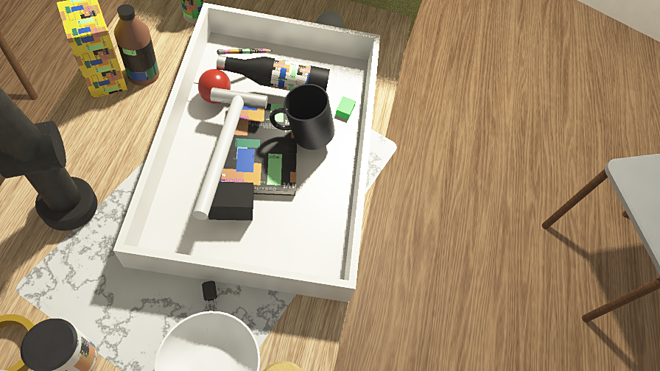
Is the mug @ x=307, y=108 nearer the camera than the can @ x=57, y=347, or is it the reverse? Format: JSON
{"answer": "can"}

How far back from the lens is the pencil @ x=242, y=51 in centimeters? Format: JSON
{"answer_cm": 107.3}

Tell me the distance from the viewpoint to point x=385, y=172. I need it in centimeters. Format: JSON
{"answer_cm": 208.1}

How far does point x=116, y=111 lie from the point of view of this shot in centimeters? Format: JSON
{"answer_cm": 104.4}

How far away from the viewer does point x=188, y=149 sit in centimeters? Format: JSON
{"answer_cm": 101.8}

How far does the camera sit from point x=31, y=23 in centimeters? Format: JSON
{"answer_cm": 223.8}

In this picture, how far from the camera is point x=454, y=324 in centimeters? Format: JSON
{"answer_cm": 179.8}

How far is point x=345, y=240 away from the pencil @ x=242, y=51 in centimeters? Format: JSON
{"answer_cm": 45.7}

